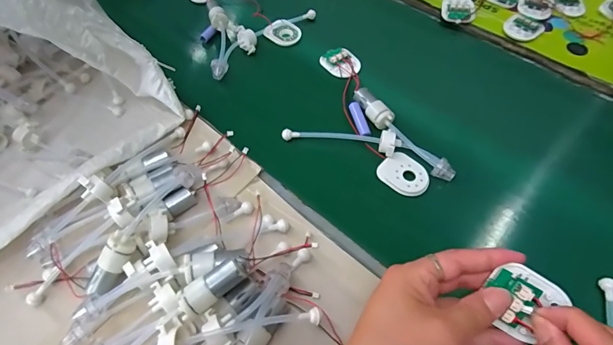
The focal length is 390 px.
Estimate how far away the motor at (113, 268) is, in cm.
36.8
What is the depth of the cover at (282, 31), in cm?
61.3
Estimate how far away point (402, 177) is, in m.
0.451
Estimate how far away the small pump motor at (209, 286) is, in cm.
33.6
